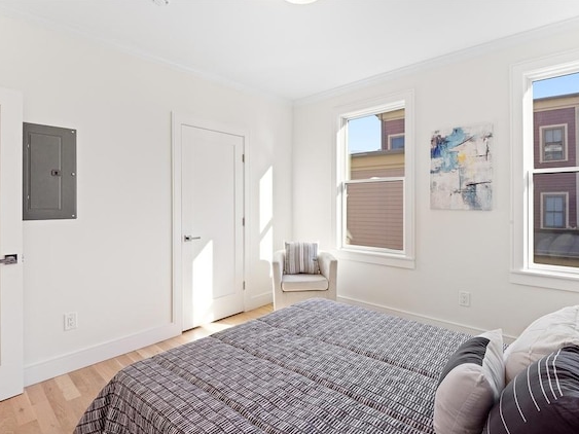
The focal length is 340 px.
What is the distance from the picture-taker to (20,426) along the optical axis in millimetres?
1903

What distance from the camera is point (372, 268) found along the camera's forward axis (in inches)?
147

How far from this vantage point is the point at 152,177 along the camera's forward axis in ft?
9.88

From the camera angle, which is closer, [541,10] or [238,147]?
[541,10]

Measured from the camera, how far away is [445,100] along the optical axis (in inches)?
124

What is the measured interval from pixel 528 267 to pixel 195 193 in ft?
10.0

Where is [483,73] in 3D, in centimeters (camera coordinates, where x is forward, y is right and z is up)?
(294, 169, 125)

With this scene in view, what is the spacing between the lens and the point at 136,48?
2.85 meters

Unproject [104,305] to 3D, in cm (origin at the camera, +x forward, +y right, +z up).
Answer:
(273, -152, -73)

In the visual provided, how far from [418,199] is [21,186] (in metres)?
3.28

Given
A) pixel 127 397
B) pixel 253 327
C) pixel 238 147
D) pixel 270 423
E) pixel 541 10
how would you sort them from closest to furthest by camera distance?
pixel 270 423, pixel 127 397, pixel 253 327, pixel 541 10, pixel 238 147

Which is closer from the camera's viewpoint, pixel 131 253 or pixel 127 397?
pixel 127 397

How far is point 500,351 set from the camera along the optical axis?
4.03ft

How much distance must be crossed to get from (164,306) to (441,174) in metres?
2.89

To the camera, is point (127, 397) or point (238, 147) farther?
point (238, 147)

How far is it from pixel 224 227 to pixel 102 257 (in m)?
1.27

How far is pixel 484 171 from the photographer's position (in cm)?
293

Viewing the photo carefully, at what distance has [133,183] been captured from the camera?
2884 millimetres

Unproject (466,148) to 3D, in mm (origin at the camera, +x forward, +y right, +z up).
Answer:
(3028, 1581, 612)

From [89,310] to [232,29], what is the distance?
2.47 m

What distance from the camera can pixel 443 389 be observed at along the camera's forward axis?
98cm

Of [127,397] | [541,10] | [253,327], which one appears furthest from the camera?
[541,10]

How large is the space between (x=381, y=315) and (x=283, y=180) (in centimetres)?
256
